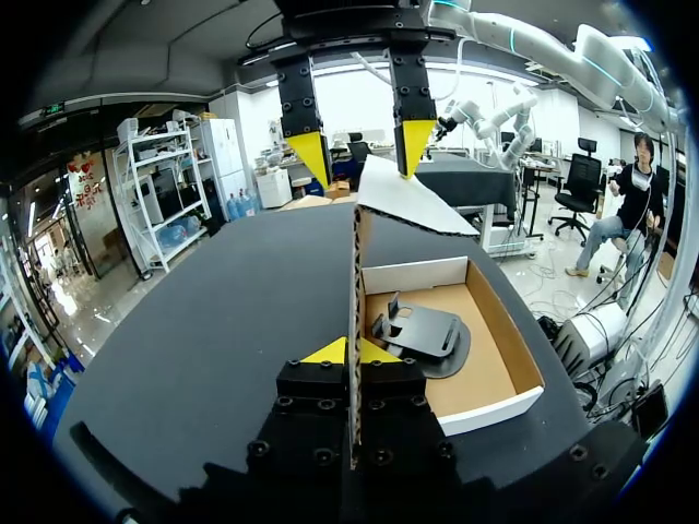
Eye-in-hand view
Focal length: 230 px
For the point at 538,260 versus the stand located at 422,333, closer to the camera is the stand located at 422,333.
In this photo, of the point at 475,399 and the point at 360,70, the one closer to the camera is the point at 475,399.
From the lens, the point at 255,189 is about 4.1 m away.
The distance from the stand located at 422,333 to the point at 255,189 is 4.6 m.
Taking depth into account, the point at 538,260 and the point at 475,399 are 2.1 m apart.
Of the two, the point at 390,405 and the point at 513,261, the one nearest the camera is the point at 390,405.
